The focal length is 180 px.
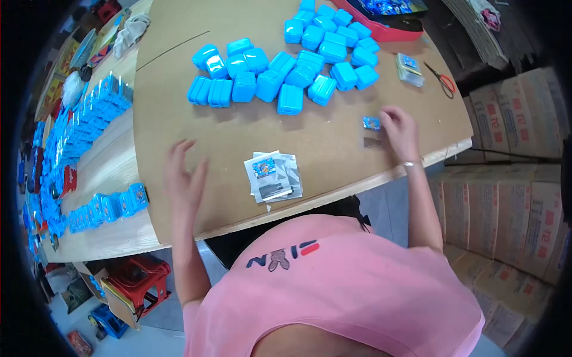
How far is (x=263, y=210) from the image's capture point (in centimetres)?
36.0

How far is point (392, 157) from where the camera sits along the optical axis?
15.19 inches

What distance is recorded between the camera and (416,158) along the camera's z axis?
0.973 feet

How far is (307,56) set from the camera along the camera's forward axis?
1.061ft

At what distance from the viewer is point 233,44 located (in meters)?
0.303

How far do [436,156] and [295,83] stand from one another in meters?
0.420

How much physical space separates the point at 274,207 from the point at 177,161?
0.669ft

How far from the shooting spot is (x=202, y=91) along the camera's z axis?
308mm

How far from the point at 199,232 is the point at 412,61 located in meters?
0.719

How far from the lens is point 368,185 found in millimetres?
387

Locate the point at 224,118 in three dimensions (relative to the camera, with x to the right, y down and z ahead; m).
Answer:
(-0.155, -0.132, 0.353)

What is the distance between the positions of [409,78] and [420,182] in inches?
11.82

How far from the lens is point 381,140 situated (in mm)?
381

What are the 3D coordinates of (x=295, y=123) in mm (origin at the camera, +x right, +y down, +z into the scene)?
(-4, -117, 366)

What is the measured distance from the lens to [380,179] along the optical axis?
1.276 ft

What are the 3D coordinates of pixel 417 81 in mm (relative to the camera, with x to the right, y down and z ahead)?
(333, -278, 375)
